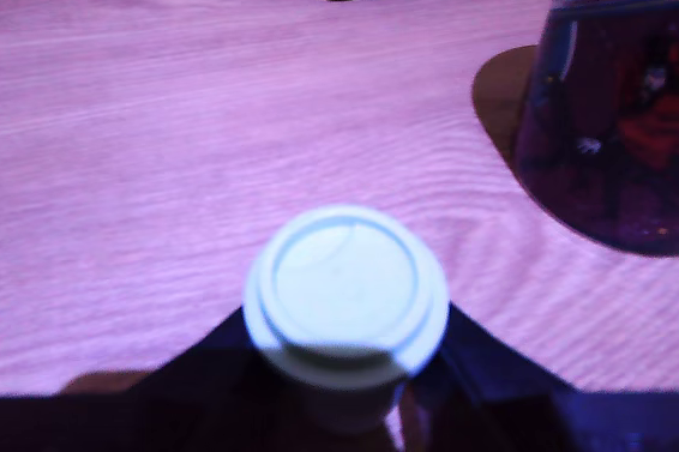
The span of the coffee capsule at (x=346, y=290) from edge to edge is 3.3 cm.
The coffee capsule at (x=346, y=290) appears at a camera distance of 9.2 cm.
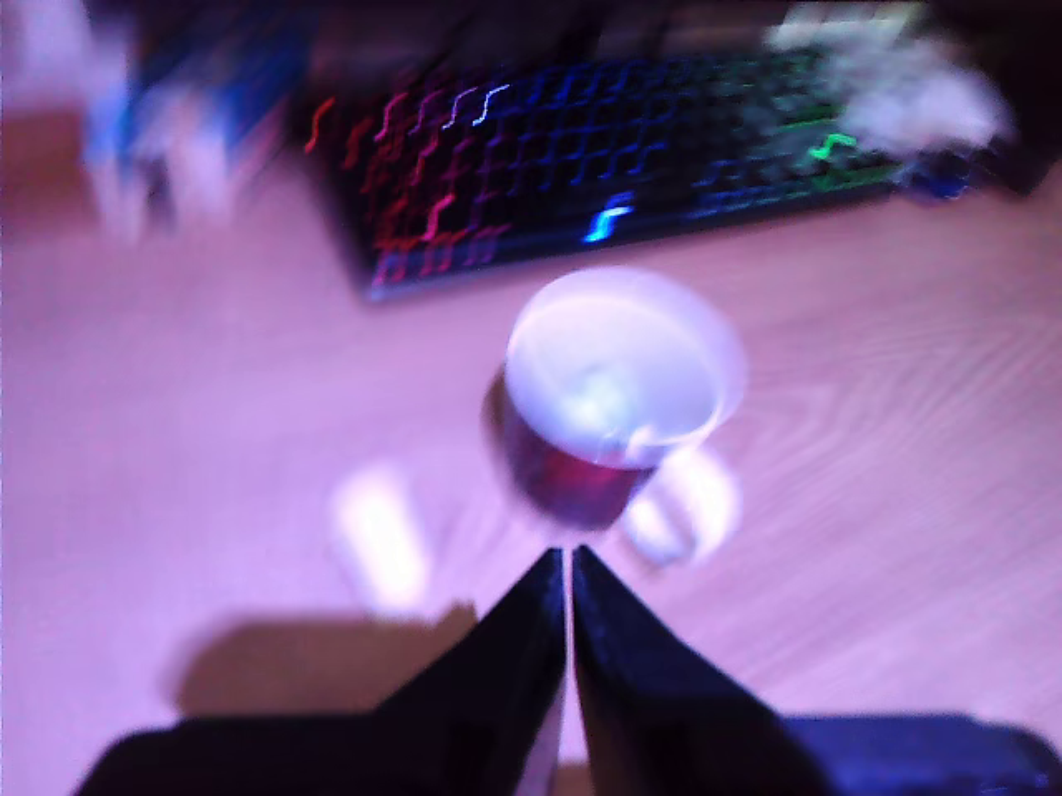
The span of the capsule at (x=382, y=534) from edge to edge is 3.0 cm.
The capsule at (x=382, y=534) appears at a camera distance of 28.0 cm.
